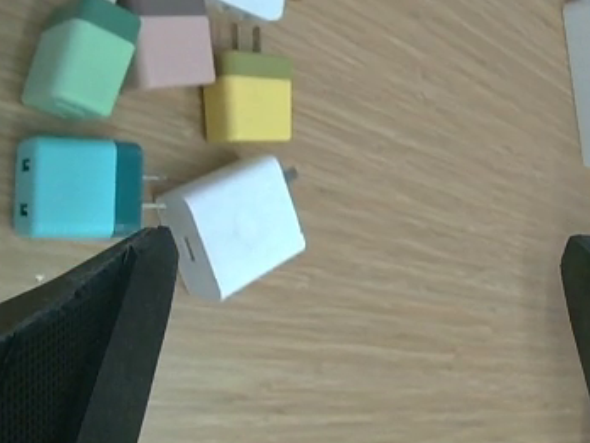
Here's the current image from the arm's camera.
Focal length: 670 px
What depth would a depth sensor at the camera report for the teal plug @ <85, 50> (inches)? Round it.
The depth is 10 in.

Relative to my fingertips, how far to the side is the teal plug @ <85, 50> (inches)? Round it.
Estimate: 4 in to the left.

